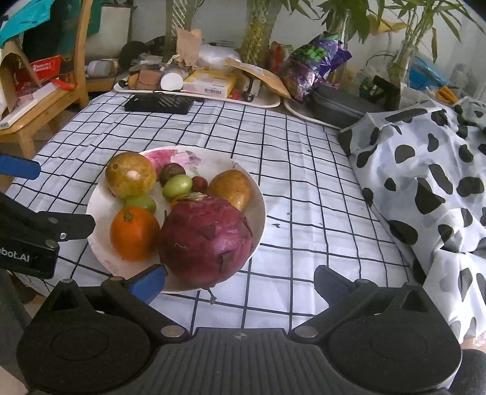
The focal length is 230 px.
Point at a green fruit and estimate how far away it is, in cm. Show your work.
Location: (179, 184)
Endpoints: (162, 193), (191, 179)
Size in pixels = √((191 − 162)² + (193 − 179)²) = 32 px
Real size ≈ 3.7 cm
Distance from the camera = focal length × real size ÷ size in pixels = 230 × 3.7 ÷ 32 = 26.6 cm
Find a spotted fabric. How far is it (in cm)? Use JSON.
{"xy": [417, 159], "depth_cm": 32.5}
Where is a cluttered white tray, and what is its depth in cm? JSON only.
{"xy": [267, 99], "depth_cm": 50.5}
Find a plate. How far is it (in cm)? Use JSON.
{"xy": [198, 161], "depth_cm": 30.1}
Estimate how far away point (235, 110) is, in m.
0.457
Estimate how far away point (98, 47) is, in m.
0.661
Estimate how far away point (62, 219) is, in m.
0.107
